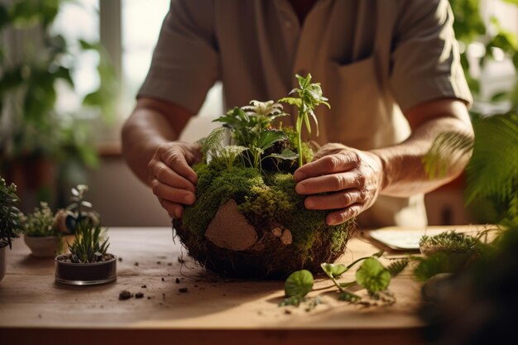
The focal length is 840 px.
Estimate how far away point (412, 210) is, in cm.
178.2
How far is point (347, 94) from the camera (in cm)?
174.0
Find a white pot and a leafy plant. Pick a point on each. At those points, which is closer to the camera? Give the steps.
White pot: pixel (43, 246), depth ≈ 137.4 cm
Leafy plant: pixel (363, 279), depth ≈ 110.9 cm
Depths: 110.9 < 137.4
Answer: leafy plant
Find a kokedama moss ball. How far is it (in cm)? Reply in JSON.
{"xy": [259, 194], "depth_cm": 117.5}
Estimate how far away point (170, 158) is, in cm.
130.1
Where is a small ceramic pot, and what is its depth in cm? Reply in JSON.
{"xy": [85, 271], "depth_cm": 119.1}
